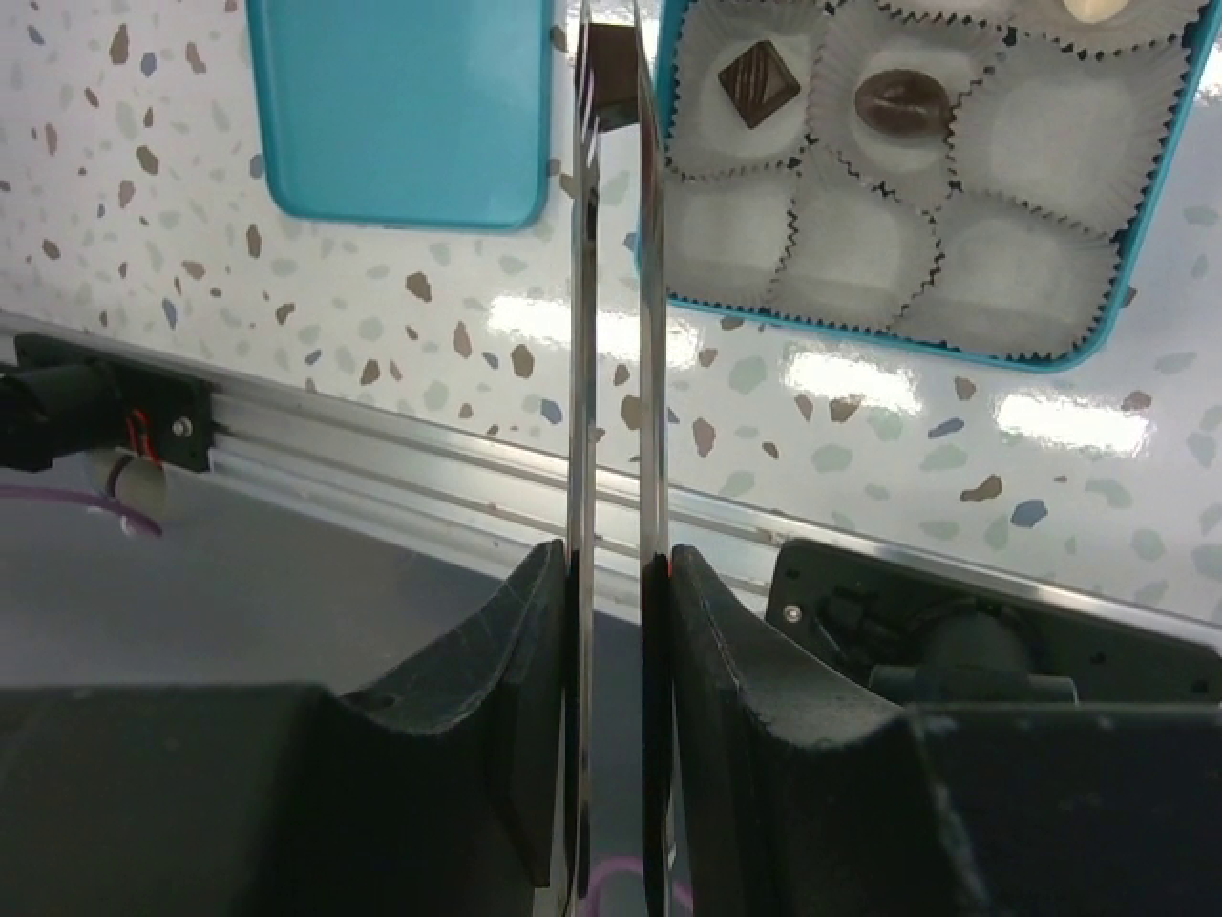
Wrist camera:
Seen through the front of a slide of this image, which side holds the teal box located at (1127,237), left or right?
right
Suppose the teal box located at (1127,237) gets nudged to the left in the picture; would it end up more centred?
yes
